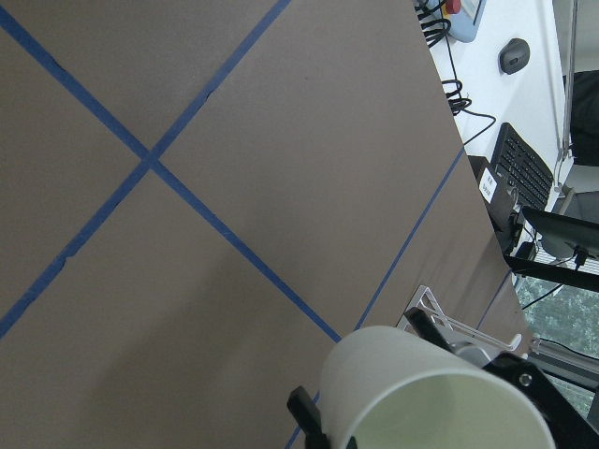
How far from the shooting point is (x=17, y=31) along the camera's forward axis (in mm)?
290

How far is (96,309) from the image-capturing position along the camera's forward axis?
364mm

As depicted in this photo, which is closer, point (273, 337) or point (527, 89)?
point (273, 337)

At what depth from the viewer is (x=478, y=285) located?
2.986 ft

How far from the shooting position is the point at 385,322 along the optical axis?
683 millimetres

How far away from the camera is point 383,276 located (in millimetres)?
655

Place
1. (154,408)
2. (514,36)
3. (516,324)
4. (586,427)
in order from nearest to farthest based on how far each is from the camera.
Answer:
1. (586,427)
2. (154,408)
3. (514,36)
4. (516,324)

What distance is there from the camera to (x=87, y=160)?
336 mm

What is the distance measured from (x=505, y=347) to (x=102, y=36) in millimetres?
649

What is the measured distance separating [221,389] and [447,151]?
1.661 ft

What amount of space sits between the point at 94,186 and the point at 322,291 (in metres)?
0.313

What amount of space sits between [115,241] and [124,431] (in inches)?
7.19

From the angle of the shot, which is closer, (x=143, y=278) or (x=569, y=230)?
(x=143, y=278)

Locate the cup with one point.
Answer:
(421, 394)

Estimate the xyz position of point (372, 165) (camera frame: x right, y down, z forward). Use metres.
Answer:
(0.097, -0.083, 0.584)

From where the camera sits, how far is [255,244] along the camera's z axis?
471 mm

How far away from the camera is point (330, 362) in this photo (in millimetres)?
283

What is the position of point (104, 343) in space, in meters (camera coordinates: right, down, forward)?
(-0.168, 0.101, 0.374)
